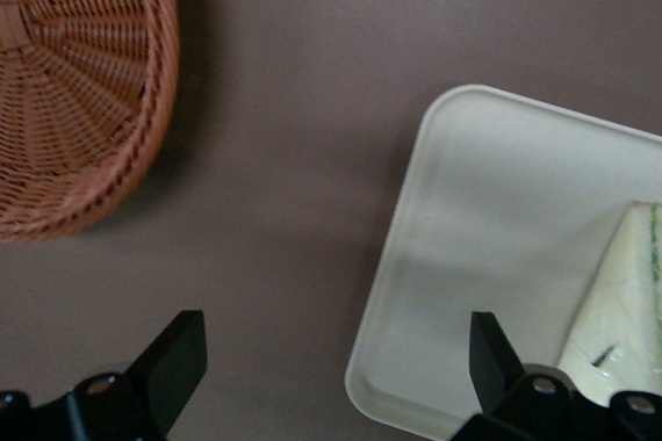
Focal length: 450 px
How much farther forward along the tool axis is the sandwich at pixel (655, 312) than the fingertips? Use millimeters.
79

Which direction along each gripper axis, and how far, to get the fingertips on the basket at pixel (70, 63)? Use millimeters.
left 203 / up 103 / forward 174

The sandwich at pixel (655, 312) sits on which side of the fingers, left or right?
right

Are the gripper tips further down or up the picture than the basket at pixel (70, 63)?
down

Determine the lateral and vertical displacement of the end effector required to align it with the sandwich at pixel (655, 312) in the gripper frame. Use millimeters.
right 168 / down 39

